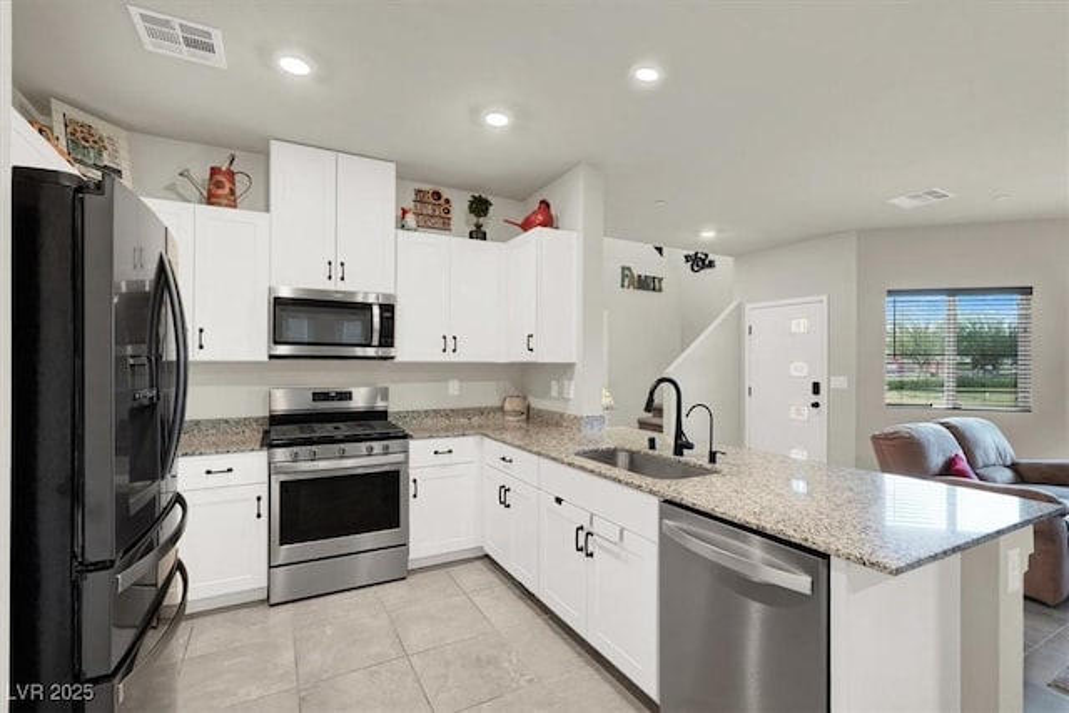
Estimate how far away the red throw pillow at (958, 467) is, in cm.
351.6
